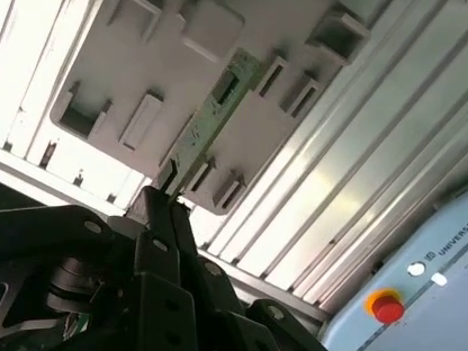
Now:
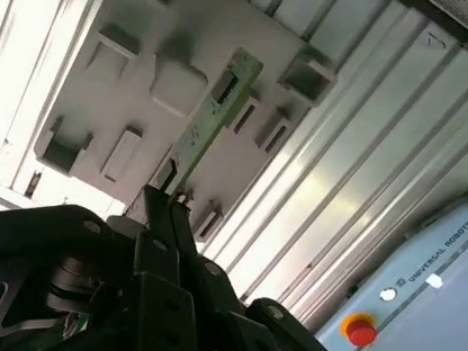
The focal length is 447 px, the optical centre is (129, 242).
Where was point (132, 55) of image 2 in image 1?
[156, 10]
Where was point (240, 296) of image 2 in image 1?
[260, 274]
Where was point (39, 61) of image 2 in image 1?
[57, 22]
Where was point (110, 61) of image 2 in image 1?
[133, 17]
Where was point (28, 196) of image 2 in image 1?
[43, 167]
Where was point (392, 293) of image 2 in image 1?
[420, 267]
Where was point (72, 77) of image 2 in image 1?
[91, 38]
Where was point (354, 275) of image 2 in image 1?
[379, 250]
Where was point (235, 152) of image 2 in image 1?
[259, 119]
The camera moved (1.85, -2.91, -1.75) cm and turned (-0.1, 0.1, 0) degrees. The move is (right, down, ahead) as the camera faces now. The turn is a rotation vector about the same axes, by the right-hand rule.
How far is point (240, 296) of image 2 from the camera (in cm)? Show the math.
Same point in image 1: (260, 274)
Lens distortion: small
Corrected for the turn = (260, 274) rotated by (0.1, -0.1, 0) degrees = (259, 273)
Disparity in y = 273 - 296 = -23 px
Pixels from centre = 273 - 242 = 31 px
Depth = (focal length * move down - pixels from centre * move ahead) / disparity = (447 * (-2.91) - 31 * (-1.75)) / (-23) = (-1300.77 - (-54.25)) / (-23) = -1246.52 / (-23) = 54.2 cm
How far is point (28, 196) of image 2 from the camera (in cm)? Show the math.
Same point in image 1: (43, 167)
Lens distortion: small
Corrected for the turn = (43, 167) rotated by (0.1, -0.1, 0) degrees = (42, 166)
Disparity in y = 166 - 196 = -30 px
Pixels from centre = 166 - 242 = -76 px
Depth = (focal length * move down - pixels from centre * move ahead) / disparity = (447 * (-2.91) - (-76) * (-1.75)) / (-30) = (-1300.77 - 133) / (-30) = -1433.77 / (-30) = 47.8 cm
